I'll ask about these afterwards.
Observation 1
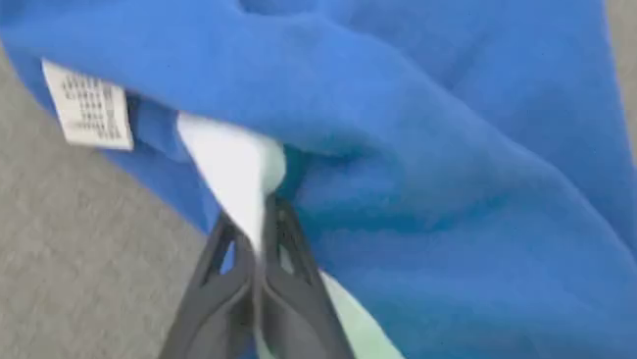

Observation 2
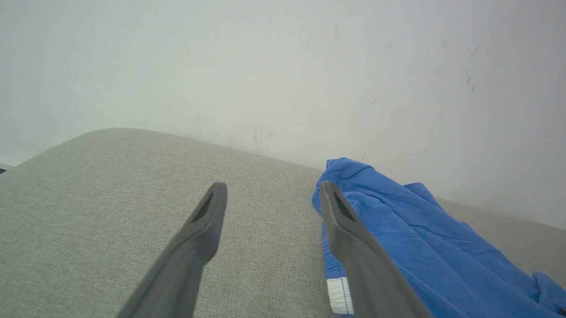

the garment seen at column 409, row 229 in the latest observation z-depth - 246 millimetres
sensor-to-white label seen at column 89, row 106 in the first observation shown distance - 122 millimetres
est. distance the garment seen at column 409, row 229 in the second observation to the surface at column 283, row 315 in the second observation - 149 millimetres
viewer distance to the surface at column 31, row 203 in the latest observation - 240 millimetres
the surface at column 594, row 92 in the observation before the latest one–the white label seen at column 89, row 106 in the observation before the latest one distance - 127 millimetres
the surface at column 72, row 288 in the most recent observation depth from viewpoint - 178 millimetres
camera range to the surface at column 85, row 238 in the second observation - 215 millimetres
